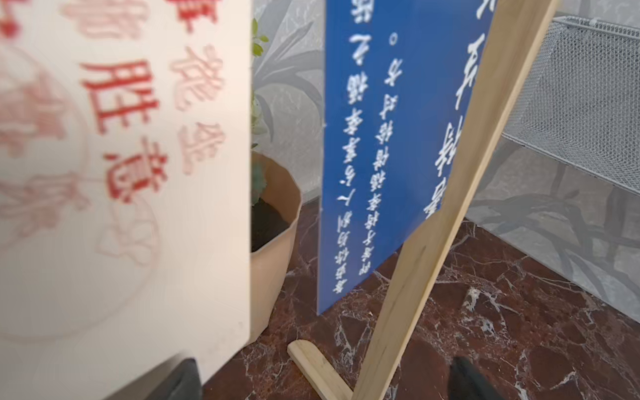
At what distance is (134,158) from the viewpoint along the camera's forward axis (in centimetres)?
6.5

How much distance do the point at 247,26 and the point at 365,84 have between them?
3.8 centimetres

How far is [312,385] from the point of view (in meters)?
0.407

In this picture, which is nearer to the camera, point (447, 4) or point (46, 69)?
point (46, 69)

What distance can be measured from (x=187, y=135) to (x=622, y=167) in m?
0.699

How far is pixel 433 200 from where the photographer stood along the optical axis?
18.5cm

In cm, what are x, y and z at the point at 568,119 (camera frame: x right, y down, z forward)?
(43.6, -13.4, 57.4)

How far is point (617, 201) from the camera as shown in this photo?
1.904 ft

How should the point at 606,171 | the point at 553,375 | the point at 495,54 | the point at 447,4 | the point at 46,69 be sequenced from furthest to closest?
the point at 606,171 → the point at 553,375 → the point at 495,54 → the point at 447,4 → the point at 46,69

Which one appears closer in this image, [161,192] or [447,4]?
[161,192]

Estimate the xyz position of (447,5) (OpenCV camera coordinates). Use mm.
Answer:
(41, -59, 105)

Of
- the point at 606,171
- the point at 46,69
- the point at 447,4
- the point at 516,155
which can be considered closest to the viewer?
the point at 46,69

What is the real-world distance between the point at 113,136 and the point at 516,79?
16.4cm

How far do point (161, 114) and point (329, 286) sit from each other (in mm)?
101

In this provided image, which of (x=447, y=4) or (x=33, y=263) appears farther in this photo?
(x=447, y=4)

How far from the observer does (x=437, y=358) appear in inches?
18.10

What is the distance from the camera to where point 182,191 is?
0.249ft

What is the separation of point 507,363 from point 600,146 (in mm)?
374

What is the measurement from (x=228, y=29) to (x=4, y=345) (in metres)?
0.069

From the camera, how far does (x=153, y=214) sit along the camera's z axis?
0.073 metres

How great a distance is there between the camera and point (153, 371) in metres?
0.093

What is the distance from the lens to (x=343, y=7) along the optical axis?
0.074 metres

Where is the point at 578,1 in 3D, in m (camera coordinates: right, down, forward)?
(0.423, -0.306, 0.527)
